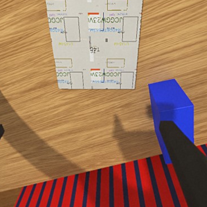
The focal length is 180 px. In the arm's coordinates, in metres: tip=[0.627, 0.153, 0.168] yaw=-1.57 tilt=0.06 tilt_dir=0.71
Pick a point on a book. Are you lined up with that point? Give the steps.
Book: pixel (94, 19)
Where the gripper would land: (100, 26)
Error right in the image ≈ -0.010 m
Error up in the image ≈ 0.010 m
Image right, in the arm's axes = (cos(yaw), sin(yaw)) = (cos(-1.57), sin(-1.57)) = (0.001, -1.000)
Image up, in the arm's axes = (-sin(yaw), cos(yaw)) = (1.000, 0.001)
Move = error right × image right + error up × image up = -0.010 × (0.001, -1.000) + 0.010 × (1.000, 0.001) = (0.010, 0.010) m
Goal = tip + move = (0.627, 0.153) + (0.010, 0.010) = (0.637, 0.163) m
Length of the move = √(0.010² + 0.010²) = 0.014 m
Lined up (within 0.02 m)? 0.014 < 0.02, so yes
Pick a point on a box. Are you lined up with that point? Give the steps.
Box: pixel (171, 110)
Where the gripper would land: (100, 26)
Error right in the image ≈ 0.116 m
Error up in the image ≈ -0.115 m
Image right, in the arm's axes = (cos(yaw), sin(yaw)) = (cos(-1.57), sin(-1.57)) = (0.001, -1.000)
Image up, in the arm's axes = (-sin(yaw), cos(yaw)) = (1.000, 0.001)
Move = error right × image right + error up × image up = 0.116 × (0.001, -1.000) + (-0.115) × (1.000, 0.001) = (-0.115, -0.116) m
Goal = tip + move = (0.627, 0.153) + (-0.115, -0.116) = (0.512, 0.037) m
Length of the move = √((-0.115)² + (-0.116)²) = 0.163 m
Lined up (within 0.02 m)? 0.163 ≥ 0.02, so no
